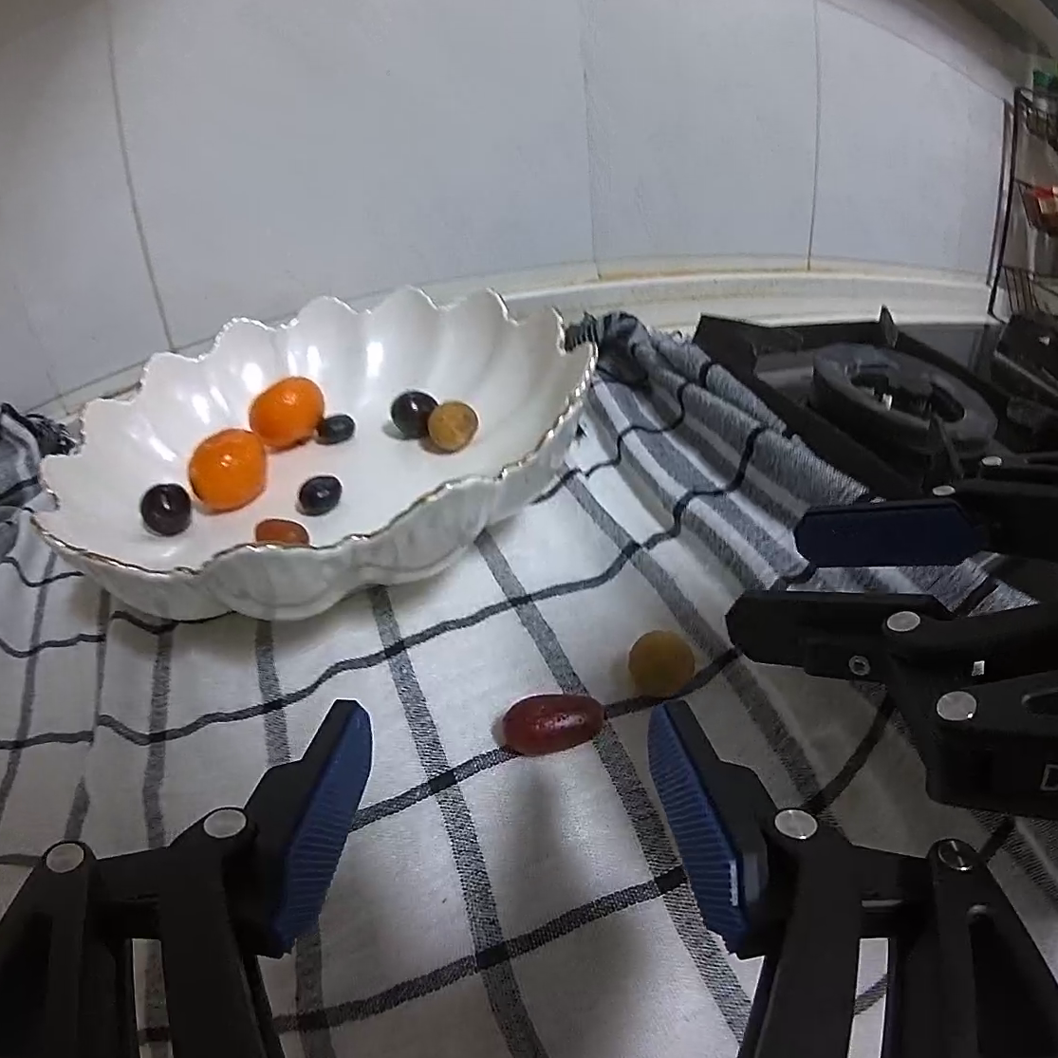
farther from viewpoint the white scalloped bowl at (397, 544) vs the checked cloth at (512, 972):
the white scalloped bowl
the red oblong fruit at (539, 723) span:
3.2 centimeters
depth reading for the red oblong fruit at (539, 723):
17.7 centimeters
